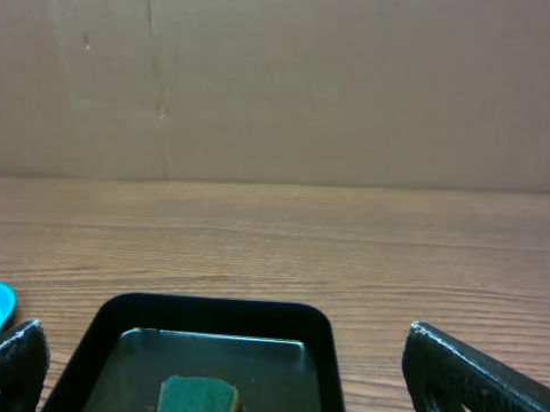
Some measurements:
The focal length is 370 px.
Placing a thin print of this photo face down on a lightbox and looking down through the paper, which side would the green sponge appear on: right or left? Right
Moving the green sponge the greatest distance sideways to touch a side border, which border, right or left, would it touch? Right
